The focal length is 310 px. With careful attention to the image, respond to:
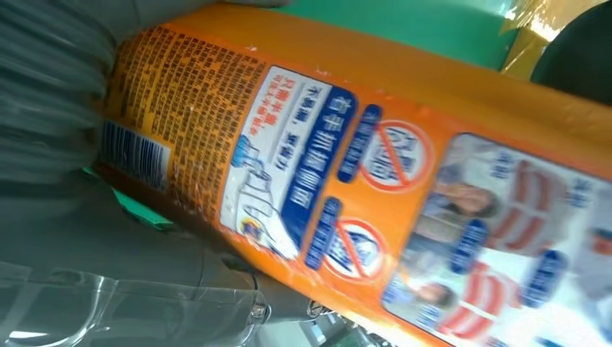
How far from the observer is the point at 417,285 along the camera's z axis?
0.066 m

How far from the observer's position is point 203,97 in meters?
0.080

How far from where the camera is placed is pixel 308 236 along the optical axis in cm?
7.5

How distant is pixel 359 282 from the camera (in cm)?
7.2

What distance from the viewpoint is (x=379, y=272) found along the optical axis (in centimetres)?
6.9

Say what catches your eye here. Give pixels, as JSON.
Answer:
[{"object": "bottle", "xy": [375, 181]}]

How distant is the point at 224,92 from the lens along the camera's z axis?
0.259 ft
